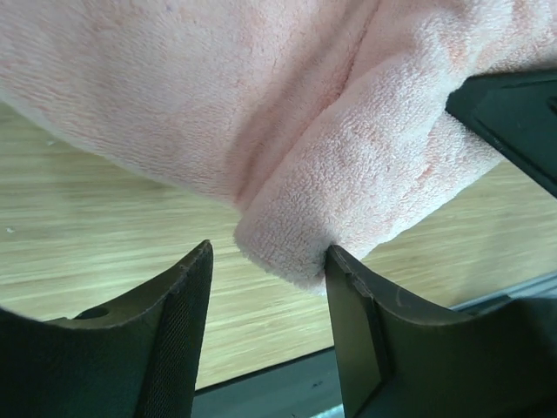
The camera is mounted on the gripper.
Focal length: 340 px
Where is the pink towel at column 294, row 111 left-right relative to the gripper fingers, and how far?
0.011 meters right
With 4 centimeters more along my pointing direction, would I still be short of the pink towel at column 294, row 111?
Yes
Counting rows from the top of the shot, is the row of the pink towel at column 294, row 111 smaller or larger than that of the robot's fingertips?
Smaller
